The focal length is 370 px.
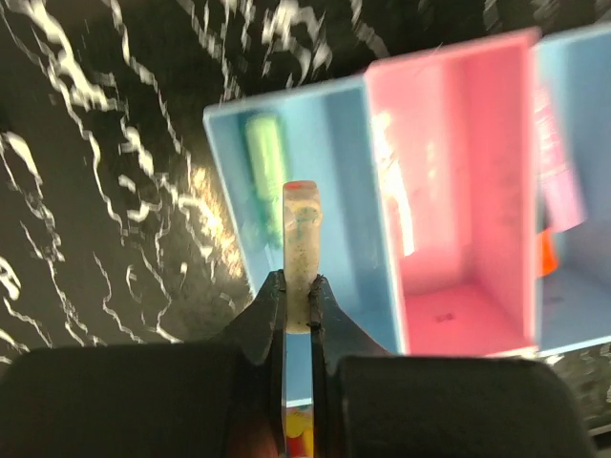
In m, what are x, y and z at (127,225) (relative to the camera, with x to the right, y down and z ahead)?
(-0.122, -0.005, 0.252)

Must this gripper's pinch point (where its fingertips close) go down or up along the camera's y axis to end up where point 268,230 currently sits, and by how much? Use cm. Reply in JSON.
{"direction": "up", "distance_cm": 2.1}

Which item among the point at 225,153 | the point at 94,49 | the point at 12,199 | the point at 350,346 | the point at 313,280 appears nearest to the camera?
the point at 350,346

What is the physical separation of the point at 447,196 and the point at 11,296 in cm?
31.6

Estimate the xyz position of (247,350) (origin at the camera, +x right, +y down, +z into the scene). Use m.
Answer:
(-0.012, 0.023, 0.074)

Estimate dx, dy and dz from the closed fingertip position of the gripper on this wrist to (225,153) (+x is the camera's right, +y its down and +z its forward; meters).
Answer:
(-0.039, -0.059, 0.038)

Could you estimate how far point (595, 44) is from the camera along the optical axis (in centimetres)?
21.8

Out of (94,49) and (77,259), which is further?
(77,259)

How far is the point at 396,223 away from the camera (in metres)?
0.261

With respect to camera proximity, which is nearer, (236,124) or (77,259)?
(236,124)

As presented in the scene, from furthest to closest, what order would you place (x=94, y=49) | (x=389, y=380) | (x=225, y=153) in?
(x=94, y=49) > (x=225, y=153) > (x=389, y=380)

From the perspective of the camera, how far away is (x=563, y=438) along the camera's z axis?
0.029m

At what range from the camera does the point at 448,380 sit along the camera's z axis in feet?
0.106

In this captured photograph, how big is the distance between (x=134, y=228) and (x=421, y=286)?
0.679ft

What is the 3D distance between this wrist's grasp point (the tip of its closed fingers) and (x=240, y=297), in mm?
138

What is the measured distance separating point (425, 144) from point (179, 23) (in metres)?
0.167

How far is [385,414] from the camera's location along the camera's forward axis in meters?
0.041

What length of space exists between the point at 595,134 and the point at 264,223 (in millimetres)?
214

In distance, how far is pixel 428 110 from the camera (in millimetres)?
236

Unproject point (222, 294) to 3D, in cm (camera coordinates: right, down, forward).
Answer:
(-6.2, 4.5, 27.3)

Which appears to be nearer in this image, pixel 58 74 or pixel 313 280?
pixel 313 280

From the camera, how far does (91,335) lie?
278 millimetres

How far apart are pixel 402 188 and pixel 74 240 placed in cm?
22.7

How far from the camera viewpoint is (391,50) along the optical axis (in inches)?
8.92

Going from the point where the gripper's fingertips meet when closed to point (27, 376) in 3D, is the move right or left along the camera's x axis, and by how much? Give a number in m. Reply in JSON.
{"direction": "left", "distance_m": 0.023}

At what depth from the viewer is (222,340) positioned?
83 mm

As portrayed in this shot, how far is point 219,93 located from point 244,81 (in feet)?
0.057
